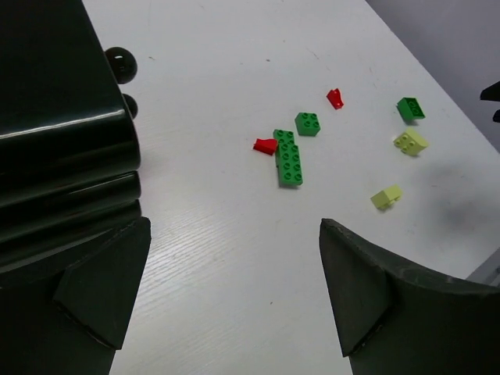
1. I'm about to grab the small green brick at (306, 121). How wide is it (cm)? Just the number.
3.7
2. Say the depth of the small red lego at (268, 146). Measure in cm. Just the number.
45.4
